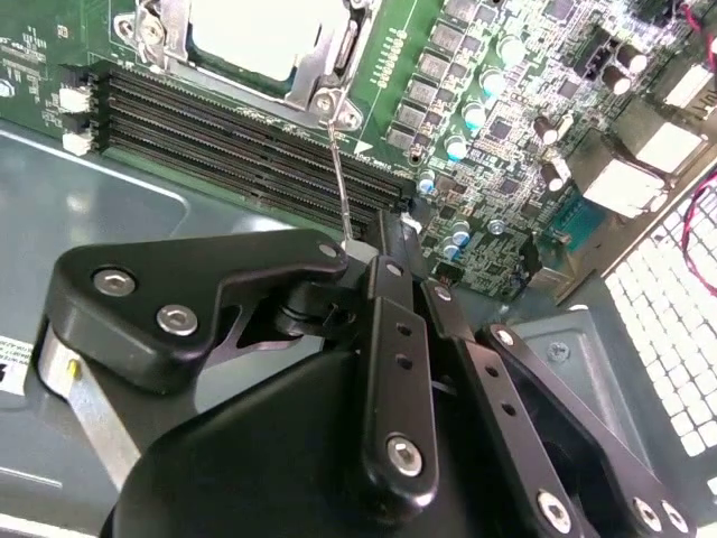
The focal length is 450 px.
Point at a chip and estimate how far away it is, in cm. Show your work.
Pixel: (444, 36)
Edges: (434, 31), (460, 44)
Size in the image = sqrt((460 - 434)^2 + (44 - 31)^2) = 29 px
True size: about 1.0 cm
Depth = focal length * true size / size in the image = 450 * 1.0 / 29 = 15.5 cm
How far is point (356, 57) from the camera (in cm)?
16.7
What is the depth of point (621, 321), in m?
0.164
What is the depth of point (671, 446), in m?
0.126
